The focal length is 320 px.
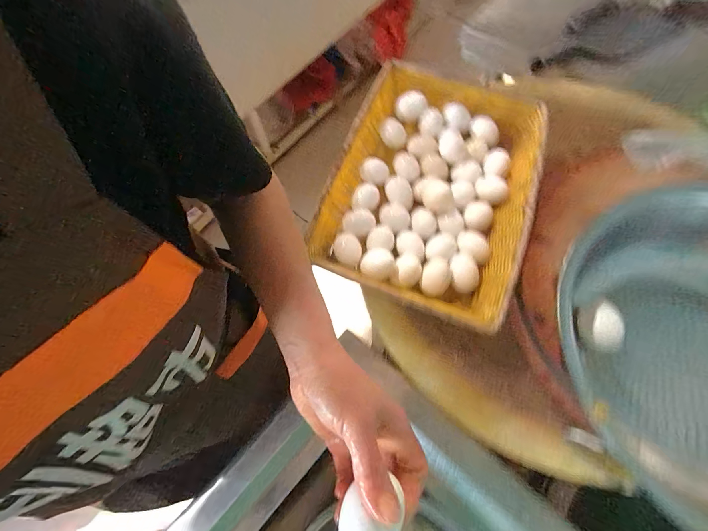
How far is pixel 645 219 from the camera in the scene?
0.382 metres

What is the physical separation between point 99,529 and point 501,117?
68.84 inches

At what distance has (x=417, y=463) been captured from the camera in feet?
0.778

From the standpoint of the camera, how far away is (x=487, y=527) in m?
0.389

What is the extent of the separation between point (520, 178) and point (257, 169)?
42.8 cm

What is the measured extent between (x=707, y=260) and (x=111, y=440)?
24.42 inches

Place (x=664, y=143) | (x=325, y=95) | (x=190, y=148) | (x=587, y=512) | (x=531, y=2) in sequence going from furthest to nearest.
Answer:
(x=325, y=95) → (x=531, y=2) → (x=664, y=143) → (x=587, y=512) → (x=190, y=148)

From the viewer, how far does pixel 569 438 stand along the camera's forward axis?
0.395 meters

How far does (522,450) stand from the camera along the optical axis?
40.7 centimetres

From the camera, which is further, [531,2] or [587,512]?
[531,2]

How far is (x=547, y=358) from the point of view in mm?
398

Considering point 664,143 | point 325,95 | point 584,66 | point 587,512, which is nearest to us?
point 587,512

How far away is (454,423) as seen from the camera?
424mm

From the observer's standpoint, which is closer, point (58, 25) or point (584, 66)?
point (58, 25)

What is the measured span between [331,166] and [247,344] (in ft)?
0.926

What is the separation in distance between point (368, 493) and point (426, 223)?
376mm

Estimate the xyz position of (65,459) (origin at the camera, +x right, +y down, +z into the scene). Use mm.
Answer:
(-181, 122, 199)

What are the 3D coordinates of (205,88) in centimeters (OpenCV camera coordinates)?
(-9.7, -11.5, 20.7)

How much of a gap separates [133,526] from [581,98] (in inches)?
71.58

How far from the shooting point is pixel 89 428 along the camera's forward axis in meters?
0.198

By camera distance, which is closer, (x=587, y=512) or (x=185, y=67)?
(x=185, y=67)

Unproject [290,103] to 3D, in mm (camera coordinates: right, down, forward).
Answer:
(-299, -764, 1495)

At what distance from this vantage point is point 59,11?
0.160 metres
